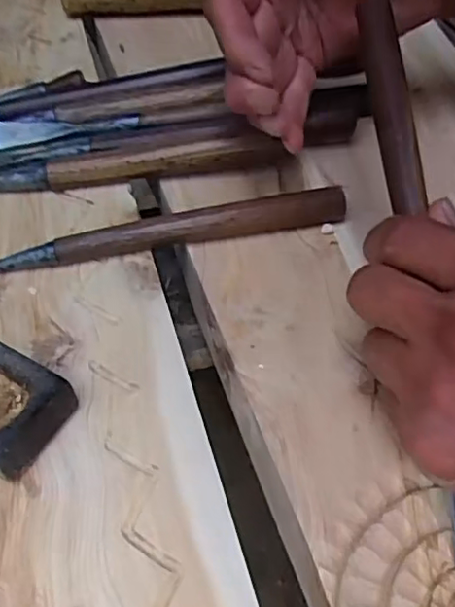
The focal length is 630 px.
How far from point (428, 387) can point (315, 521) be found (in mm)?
75

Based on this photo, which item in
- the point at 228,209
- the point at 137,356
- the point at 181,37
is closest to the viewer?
the point at 137,356

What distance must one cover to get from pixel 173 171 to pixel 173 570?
228 mm

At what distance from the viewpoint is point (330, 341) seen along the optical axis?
311 millimetres

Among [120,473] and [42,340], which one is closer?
[120,473]

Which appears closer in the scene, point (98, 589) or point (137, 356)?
point (98, 589)

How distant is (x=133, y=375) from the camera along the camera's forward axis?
30.1 centimetres

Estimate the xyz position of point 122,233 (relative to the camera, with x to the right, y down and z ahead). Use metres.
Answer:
(-0.056, -0.036, 0.340)

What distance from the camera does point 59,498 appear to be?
26.2 centimetres

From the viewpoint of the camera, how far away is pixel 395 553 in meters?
0.247

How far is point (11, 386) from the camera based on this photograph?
11.04 inches

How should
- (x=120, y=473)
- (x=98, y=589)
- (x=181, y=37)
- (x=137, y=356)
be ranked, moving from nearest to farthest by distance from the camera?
(x=98, y=589), (x=120, y=473), (x=137, y=356), (x=181, y=37)

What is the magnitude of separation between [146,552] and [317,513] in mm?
73

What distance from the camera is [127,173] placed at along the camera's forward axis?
1.239 ft

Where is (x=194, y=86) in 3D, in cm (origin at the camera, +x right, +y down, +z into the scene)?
(-2.1, -13.6, 41.7)

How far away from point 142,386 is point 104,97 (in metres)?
0.210

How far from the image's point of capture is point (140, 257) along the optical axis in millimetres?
346

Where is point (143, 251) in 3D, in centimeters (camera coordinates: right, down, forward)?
(-4.6, -2.7, 34.7)

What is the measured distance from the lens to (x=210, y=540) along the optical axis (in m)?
0.249

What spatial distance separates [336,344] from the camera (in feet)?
1.018

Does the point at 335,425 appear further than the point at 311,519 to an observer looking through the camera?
Yes

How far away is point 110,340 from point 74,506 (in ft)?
0.286

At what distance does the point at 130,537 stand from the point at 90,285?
0.459 ft
